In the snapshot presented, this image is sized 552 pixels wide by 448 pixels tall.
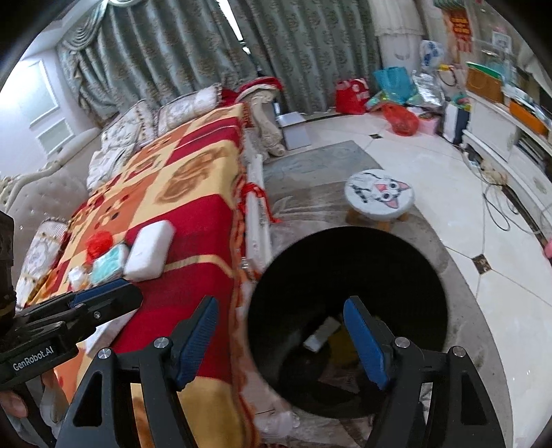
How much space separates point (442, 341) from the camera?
5.15 inches

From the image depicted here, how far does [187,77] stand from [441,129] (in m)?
2.127

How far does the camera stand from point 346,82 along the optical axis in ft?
4.699

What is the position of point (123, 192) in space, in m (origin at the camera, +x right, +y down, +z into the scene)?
(-0.497, -0.170, 0.542)

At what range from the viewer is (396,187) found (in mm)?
672

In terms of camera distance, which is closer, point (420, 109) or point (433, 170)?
point (433, 170)

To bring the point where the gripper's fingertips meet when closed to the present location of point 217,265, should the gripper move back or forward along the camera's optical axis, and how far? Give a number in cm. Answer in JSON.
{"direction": "forward", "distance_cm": 12.3}

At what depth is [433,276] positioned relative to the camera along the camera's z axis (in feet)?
0.561

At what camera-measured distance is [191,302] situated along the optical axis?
0.213 m

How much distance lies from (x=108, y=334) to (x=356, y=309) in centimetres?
28.9

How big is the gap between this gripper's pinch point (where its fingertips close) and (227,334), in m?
0.116

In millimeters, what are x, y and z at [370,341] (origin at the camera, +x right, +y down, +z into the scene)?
(38, 39, 75)

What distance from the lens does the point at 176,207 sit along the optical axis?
1.149 ft

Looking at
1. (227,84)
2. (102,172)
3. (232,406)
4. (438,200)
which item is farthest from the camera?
(227,84)

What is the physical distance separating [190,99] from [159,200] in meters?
1.466

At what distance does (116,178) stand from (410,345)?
3.648 ft

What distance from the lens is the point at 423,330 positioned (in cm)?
17.3

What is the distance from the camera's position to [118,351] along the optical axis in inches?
7.49

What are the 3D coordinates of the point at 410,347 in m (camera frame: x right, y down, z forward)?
(0.053, 0.041, 0.066)

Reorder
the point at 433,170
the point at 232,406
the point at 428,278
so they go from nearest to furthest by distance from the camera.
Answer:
the point at 232,406 < the point at 428,278 < the point at 433,170

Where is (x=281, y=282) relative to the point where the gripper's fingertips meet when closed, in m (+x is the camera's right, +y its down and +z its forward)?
(0.003, 0.008, 0.122)

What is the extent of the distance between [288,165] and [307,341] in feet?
3.784

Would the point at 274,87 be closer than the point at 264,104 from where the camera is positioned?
Yes

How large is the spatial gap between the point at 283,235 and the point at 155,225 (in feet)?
2.152

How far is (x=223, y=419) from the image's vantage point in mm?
138

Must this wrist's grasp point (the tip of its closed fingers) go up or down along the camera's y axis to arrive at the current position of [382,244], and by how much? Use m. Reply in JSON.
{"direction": "up", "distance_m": 0.038}

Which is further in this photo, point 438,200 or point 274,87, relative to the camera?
point 274,87
